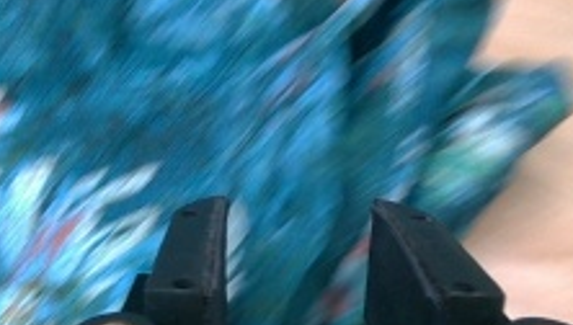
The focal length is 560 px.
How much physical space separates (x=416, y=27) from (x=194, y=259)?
9.6cm

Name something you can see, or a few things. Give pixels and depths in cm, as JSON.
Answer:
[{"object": "cloth", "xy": [311, 179], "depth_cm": 13.2}]

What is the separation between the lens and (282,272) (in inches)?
4.77

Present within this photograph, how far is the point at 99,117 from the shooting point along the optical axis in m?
0.163

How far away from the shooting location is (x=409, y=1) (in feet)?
0.484

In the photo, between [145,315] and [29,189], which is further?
[29,189]

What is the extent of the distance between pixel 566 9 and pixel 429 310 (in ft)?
0.608

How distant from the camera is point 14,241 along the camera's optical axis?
0.440 feet

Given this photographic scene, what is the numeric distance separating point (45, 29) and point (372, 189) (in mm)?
117

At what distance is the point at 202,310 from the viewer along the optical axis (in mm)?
69

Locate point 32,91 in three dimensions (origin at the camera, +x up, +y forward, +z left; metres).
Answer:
(0.022, 0.171, 0.079)

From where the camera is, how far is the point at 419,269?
0.250ft

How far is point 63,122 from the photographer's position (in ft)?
0.533

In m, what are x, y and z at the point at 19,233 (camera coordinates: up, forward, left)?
(-0.018, 0.136, 0.067)

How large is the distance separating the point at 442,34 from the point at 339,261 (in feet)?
0.213

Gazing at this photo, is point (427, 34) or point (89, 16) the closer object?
point (427, 34)

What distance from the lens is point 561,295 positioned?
14.0 centimetres

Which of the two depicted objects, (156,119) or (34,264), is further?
(156,119)
